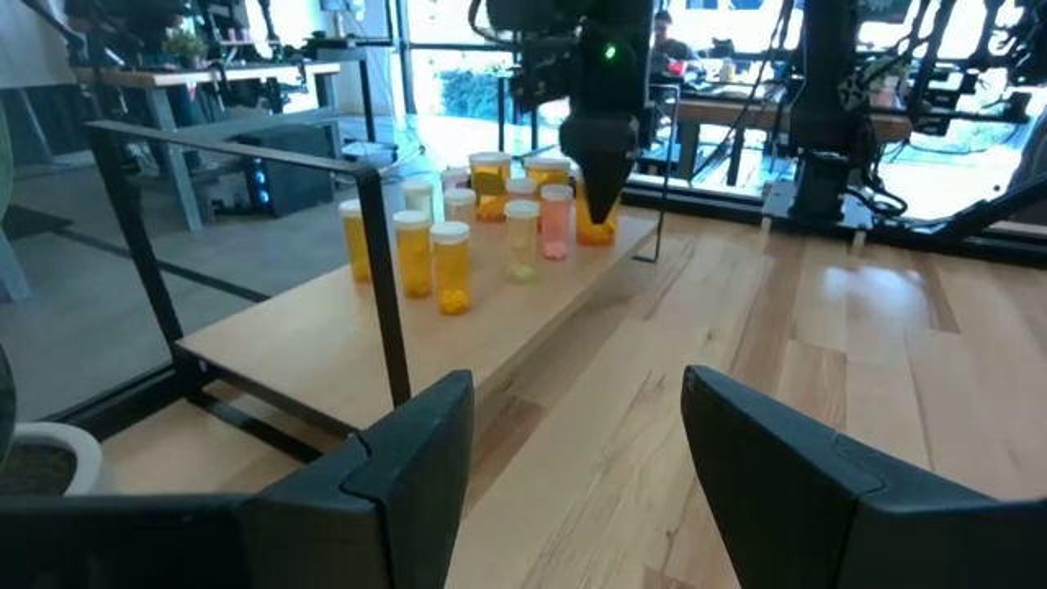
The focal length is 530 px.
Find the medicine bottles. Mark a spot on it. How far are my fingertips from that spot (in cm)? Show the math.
Where the fingertips would meet: pixel (577, 392), depth ≈ 11.0 cm
Medicine bottles: pixel (444, 246), depth ≈ 36.6 cm
Forward = object depth − fingertip depth = 36.6 − 11.0 = 25.6 cm
Right of the fingertips ≈ -6.8 cm
Down from the fingertips ≈ -5.6 cm
Straight-line distance = √(forward² + right² + down²) = √(25.6² + (-6.8)² + (-5.6)²) = 27.1 cm
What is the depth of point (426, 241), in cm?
38.1
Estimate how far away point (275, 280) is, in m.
2.526
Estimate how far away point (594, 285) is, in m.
0.434
